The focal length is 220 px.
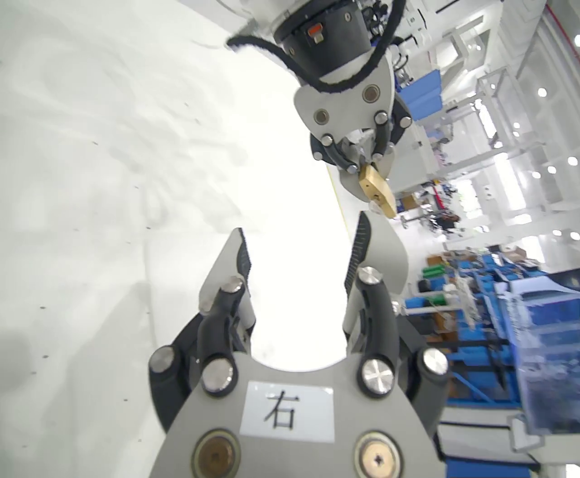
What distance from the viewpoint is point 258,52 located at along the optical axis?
1.491 feet

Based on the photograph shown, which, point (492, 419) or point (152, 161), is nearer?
point (152, 161)

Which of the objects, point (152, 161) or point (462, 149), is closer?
point (152, 161)

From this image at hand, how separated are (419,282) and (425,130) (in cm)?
270.1

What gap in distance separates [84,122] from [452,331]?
11.159 feet

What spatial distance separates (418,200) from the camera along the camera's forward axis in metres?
3.898

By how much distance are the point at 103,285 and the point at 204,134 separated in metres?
0.218

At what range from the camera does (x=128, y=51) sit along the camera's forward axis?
0.233 metres

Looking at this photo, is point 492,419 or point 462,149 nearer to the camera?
point 492,419

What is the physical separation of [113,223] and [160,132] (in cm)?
12.1

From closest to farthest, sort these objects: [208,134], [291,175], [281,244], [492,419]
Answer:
[208,134] → [281,244] → [291,175] → [492,419]

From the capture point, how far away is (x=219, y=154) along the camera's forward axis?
0.303 m

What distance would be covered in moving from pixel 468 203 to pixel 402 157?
162.16 inches

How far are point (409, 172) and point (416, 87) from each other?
15.972 ft

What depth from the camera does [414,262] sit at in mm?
4642

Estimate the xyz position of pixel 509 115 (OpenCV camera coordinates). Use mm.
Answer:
(2749, -1444, 2621)

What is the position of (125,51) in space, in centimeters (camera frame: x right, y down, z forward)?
(-20.4, -20.8, 23.0)

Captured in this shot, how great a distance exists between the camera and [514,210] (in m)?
5.229

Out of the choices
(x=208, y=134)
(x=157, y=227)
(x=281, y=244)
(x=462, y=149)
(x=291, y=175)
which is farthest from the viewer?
(x=462, y=149)

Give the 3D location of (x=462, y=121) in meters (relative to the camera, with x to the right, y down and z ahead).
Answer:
(2.298, -1.455, 2.910)

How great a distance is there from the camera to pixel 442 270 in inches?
183.95

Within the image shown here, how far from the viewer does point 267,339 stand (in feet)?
0.906

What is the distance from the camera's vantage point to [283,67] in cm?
52.2
